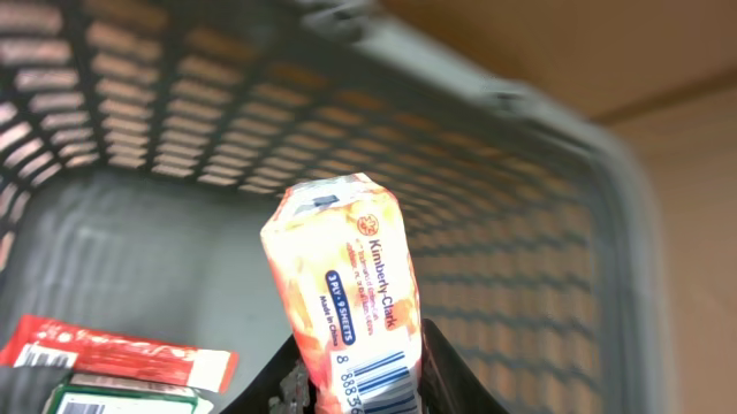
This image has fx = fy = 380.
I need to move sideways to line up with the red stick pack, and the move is 9.0 inches left.
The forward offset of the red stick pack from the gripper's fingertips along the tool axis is 4.9 inches.
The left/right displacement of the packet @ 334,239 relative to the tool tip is 0.2 inches left.
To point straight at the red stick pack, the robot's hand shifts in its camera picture down.
